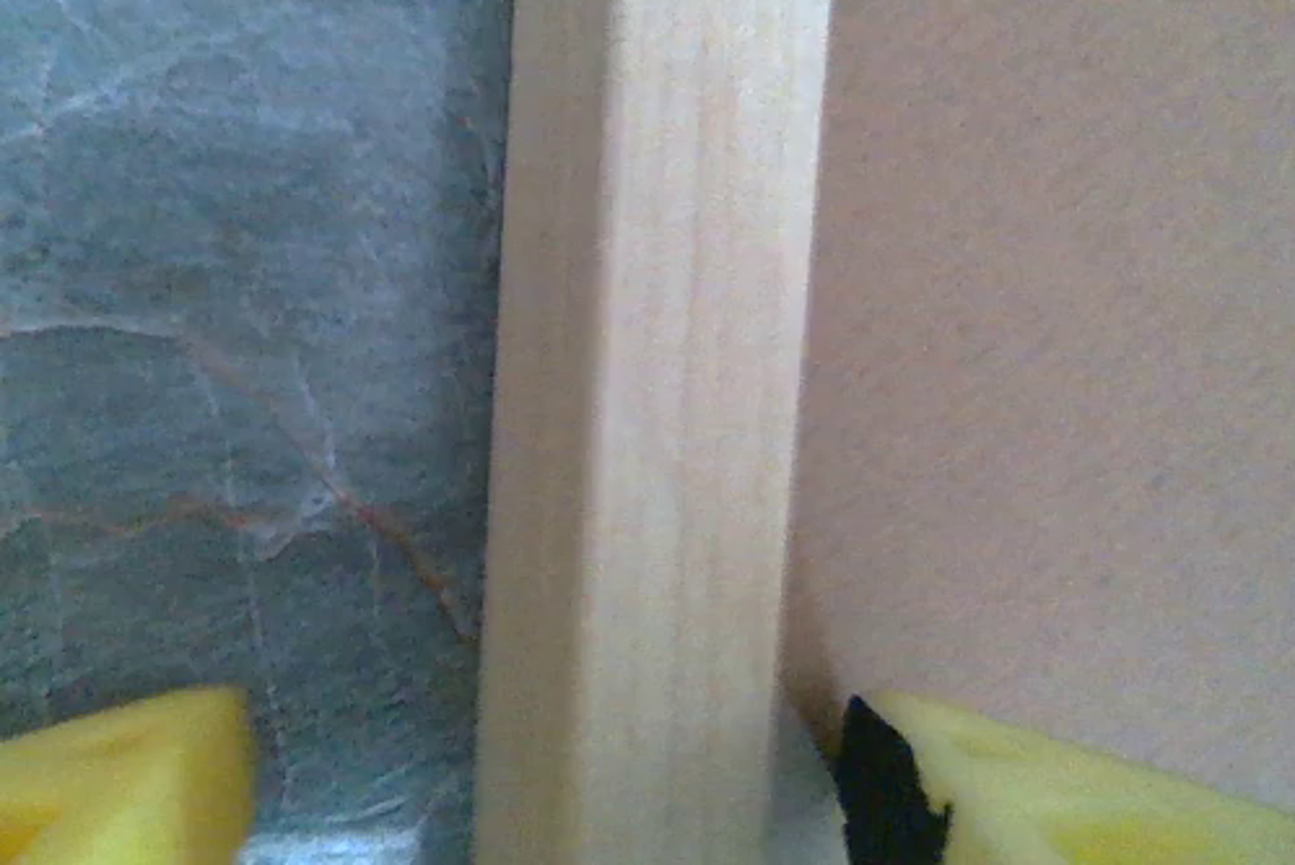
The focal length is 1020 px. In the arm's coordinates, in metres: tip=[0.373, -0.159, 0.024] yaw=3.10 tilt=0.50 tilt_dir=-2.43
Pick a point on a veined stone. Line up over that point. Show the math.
Veined stone: pixel (99, 263)
Spot straight below the gripper: (540, 746)
Error right in the image ≈ -0.036 m
Error up in the image ≈ 0.045 m
Image right, in the arm's axes = (cos(yaw), sin(yaw)) = (cos(3.10), sin(3.10)) = (-0.999, 0.042)
Image up, in the arm's axes = (-sin(yaw), cos(yaw)) = (-0.042, -0.999)
Move = error right × image right + error up × image up = -0.036 × (-0.999, 0.042) + 0.045 × (-0.042, -0.999) = (0.034, -0.046) m
New position = tip + move = (0.373, -0.159) + (0.034, -0.046) = (0.407, -0.205) m
Distance to move = √(0.034² + (-0.046)²) = 0.057 m
Lined up before moving (within 0.02 m)? 0.057 ≥ 0.02, so no
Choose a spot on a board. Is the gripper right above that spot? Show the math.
Board: pixel (1112, 263)
Spot straight below the gripper: (540, 746)
Error right in the image ≈ 0.077 m
Error up in the image ≈ 0.042 m
Image right, in the arm's axes = (cos(yaw), sin(yaw)) = (cos(3.10), sin(3.10)) = (-0.999, 0.042)
Image up, in the arm's axes = (-sin(yaw), cos(yaw)) = (-0.042, -0.999)
Move = error right × image right + error up × image up = 0.077 × (-0.999, 0.042) + 0.042 × (-0.042, -0.999) = (-0.079, -0.039) m
New position = tip + move = (0.373, -0.159) + (-0.079, -0.039) = (0.294, -0.198) m
Distance to move = √((-0.079)² + (-0.039)²) = 0.088 m
Lined up (within 0.02 m)? 0.088 ≥ 0.02, so no
